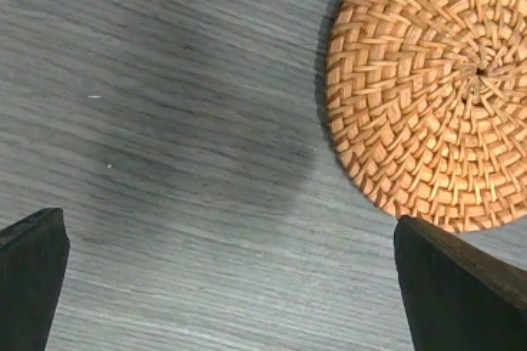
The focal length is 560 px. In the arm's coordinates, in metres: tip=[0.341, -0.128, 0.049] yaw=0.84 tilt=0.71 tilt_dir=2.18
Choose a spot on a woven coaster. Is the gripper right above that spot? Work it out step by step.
Woven coaster: at (477, 53)
Spot straight below the gripper: (210, 191)
Gap right in the image ≈ 0.085 m
Gap up in the image ≈ 0.044 m
Image right, in the arm's axes = (cos(yaw), sin(yaw)) = (cos(0.84), sin(0.84)) = (0.667, 0.745)
Image up, in the arm's axes = (-sin(yaw), cos(yaw)) = (-0.745, 0.667)
Move = gap right · image right + gap up · image up = 0.085 · (0.667, 0.745) + 0.044 · (-0.745, 0.667) = (0.024, 0.093) m
New position = tip + move = (0.341, -0.128) + (0.024, 0.093) = (0.365, -0.035) m
Distance to move = √(0.024² + 0.093²) = 0.096 m
Lined up (within 0.02 m)? 0.096 ≥ 0.02, so no
